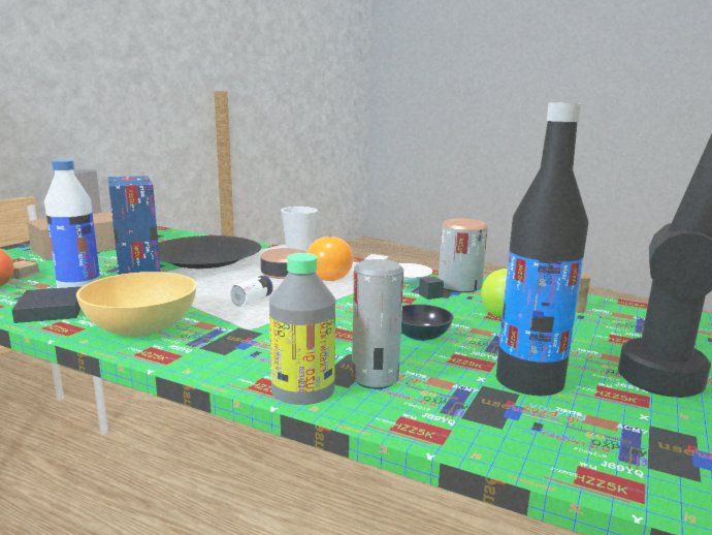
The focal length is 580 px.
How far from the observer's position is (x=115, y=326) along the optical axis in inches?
27.94

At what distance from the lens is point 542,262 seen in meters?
0.577

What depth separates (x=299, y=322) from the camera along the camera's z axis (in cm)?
56.3

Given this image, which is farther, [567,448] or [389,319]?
[389,319]

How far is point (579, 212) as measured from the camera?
0.572m

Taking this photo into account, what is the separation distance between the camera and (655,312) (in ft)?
2.055

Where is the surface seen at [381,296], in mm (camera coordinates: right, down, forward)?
(26, 30, 590)

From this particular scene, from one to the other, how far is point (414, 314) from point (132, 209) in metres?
0.448

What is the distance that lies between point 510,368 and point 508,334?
0.125 ft

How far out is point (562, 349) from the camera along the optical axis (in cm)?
60.7

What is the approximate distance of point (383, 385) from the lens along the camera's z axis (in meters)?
0.620

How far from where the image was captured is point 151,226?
88.7 centimetres

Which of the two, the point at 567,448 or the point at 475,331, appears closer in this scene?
the point at 567,448

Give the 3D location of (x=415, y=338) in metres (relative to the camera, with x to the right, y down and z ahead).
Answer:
(0.077, 0.091, 0.741)

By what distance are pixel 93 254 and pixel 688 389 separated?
84.5 cm

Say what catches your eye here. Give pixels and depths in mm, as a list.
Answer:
- bottle [70, 228]: 883 mm
- can [377, 322]: 598 mm
- plate [206, 251]: 1138 mm

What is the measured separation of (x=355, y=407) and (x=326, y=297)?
11.6 cm
